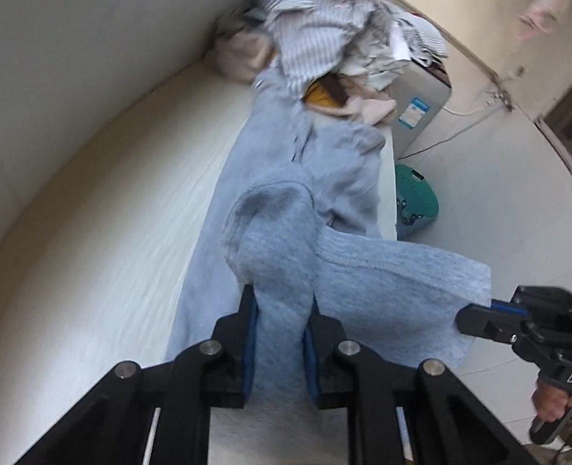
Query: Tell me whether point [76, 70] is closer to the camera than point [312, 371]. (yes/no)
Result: No
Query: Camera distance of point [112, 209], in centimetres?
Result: 23.5 cm
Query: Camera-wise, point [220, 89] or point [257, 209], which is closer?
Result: Point [257, 209]
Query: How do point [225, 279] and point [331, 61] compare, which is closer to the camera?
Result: Point [225, 279]
